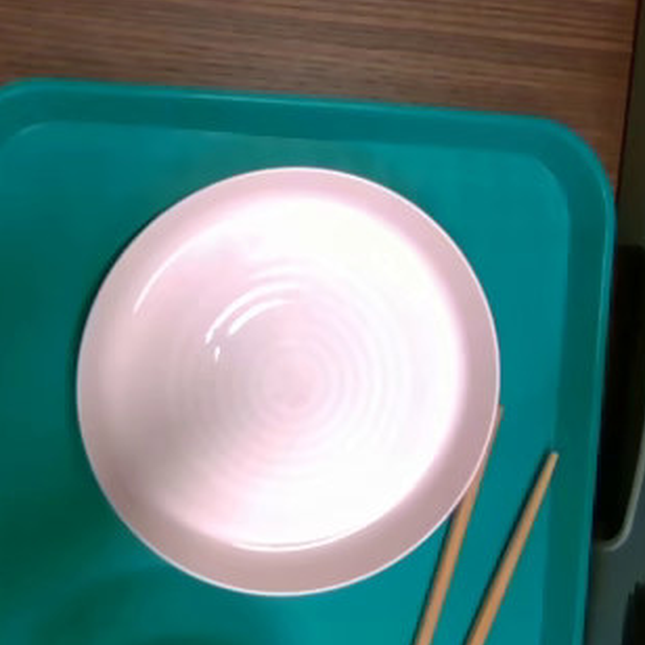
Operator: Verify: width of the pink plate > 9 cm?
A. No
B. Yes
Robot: B
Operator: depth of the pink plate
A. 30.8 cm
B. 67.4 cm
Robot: A
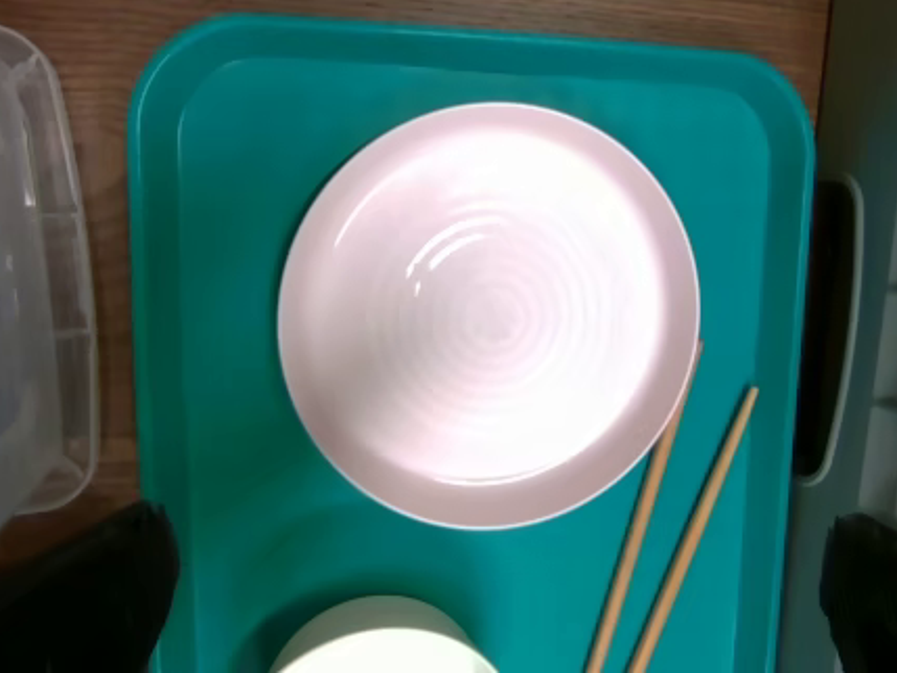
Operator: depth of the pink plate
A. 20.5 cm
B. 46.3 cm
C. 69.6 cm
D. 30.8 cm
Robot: D
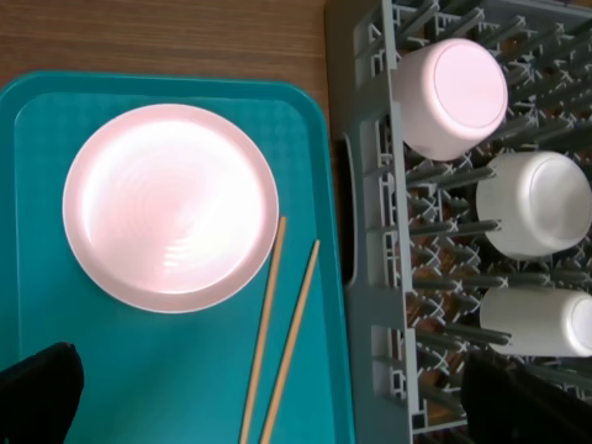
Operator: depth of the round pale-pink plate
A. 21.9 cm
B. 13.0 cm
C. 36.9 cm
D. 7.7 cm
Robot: C
